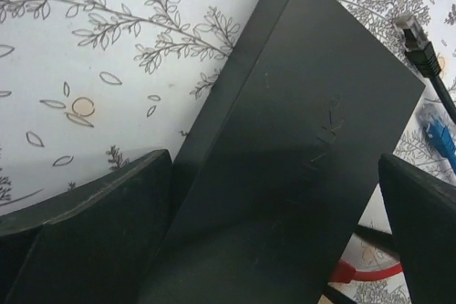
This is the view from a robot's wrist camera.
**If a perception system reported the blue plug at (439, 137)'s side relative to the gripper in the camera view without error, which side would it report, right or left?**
Right.

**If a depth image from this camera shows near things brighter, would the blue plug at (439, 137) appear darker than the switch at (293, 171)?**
Yes.

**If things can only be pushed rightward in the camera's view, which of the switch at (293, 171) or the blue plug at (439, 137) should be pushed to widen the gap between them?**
The blue plug.

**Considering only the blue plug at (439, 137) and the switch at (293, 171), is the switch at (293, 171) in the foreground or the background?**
The foreground.

